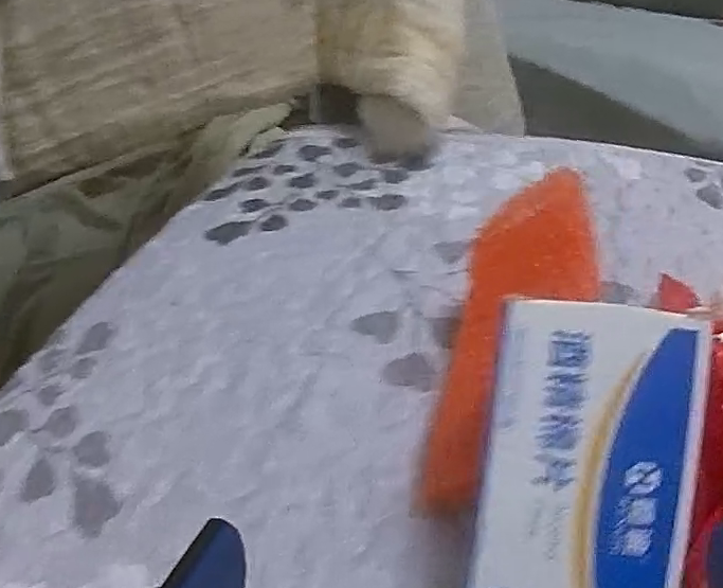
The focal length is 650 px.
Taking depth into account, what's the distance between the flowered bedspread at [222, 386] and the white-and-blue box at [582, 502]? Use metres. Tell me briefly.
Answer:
0.180 meters
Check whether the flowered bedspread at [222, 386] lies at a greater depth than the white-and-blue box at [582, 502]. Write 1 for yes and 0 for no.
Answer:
1
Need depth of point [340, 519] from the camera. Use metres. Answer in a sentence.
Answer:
Its depth is about 0.220 meters.
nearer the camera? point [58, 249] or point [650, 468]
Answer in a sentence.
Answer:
Point [650, 468] is closer.
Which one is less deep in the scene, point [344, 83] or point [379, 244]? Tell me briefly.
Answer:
Going with point [379, 244].
